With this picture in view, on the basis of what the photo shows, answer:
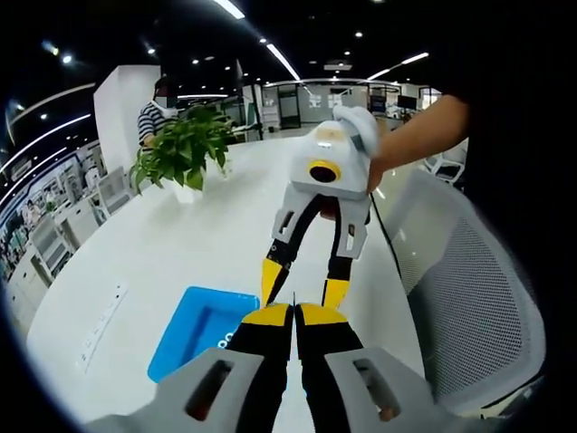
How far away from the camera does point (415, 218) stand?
13.46 inches

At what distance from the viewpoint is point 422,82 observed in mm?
3789

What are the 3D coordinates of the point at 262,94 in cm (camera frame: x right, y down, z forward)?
(-88.9, -402.2, 537.6)

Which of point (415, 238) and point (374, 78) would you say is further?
point (374, 78)

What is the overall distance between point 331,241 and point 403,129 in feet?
0.868

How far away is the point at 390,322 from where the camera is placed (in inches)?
8.68

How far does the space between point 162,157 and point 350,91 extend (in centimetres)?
624.3

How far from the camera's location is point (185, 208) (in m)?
0.618

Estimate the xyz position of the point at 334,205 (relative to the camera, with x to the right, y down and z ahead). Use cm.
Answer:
(5.0, -1.2, 20.3)

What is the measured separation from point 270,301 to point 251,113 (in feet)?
6.383

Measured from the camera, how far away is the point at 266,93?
5363 millimetres

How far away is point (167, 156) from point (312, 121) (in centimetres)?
603.4

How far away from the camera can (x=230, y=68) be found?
3.558 m

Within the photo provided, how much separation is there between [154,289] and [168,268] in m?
0.065

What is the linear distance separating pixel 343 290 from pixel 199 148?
569 millimetres

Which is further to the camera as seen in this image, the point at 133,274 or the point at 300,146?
the point at 133,274

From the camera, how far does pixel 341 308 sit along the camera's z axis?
26.0 cm

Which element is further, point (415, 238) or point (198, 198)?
point (198, 198)

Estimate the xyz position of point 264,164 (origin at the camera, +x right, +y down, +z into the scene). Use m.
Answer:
(-0.127, -0.269, 0.961)

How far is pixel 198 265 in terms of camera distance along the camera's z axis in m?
0.372

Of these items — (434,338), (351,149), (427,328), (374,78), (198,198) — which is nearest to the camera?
(351,149)

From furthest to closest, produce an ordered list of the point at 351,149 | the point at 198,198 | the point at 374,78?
the point at 374,78
the point at 198,198
the point at 351,149

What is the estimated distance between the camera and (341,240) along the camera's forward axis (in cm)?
17.8
